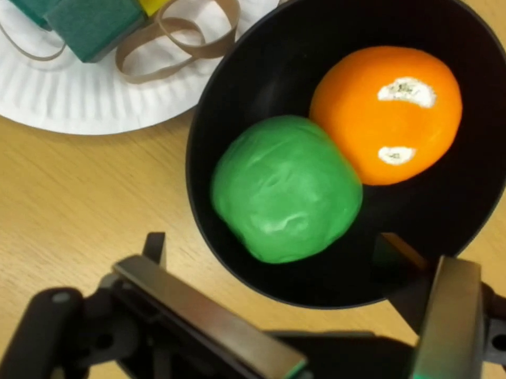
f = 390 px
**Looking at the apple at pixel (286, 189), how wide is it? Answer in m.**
0.067 metres or so.

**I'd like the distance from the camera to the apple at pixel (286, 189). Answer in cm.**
Close to 18.6 centimetres.

